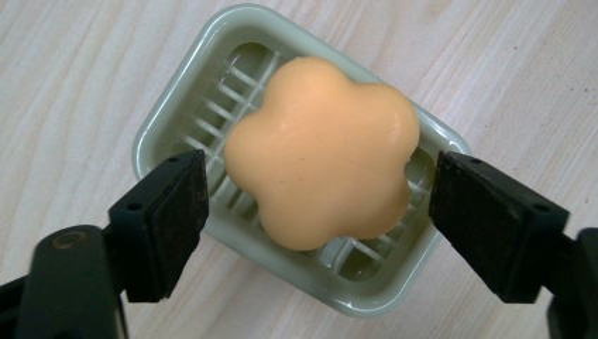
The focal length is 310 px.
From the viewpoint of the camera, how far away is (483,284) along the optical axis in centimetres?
15.6

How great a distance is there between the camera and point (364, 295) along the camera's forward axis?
0.12 m

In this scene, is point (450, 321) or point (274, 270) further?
point (450, 321)

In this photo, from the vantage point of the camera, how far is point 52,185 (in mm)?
143

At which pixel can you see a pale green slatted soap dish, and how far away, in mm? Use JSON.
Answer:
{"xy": [169, 119], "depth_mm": 114}

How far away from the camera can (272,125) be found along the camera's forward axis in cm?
7.9

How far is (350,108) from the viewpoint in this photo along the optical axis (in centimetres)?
7.9

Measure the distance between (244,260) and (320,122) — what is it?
0.10m

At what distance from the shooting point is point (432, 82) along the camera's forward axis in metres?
0.15

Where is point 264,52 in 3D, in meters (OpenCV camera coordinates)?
(-0.015, -0.051, 0.134)

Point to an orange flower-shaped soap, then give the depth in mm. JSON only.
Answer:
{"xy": [320, 150], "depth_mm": 80}

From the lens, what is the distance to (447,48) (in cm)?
15.0

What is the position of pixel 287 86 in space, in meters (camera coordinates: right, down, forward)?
(-0.003, -0.021, 0.079)

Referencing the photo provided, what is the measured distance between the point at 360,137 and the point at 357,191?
1.4cm

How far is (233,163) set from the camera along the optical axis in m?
0.08

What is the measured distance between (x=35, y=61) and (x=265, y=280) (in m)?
0.15

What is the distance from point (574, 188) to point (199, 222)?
7.24 inches

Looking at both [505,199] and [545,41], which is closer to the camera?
[505,199]

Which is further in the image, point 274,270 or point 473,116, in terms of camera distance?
point 473,116
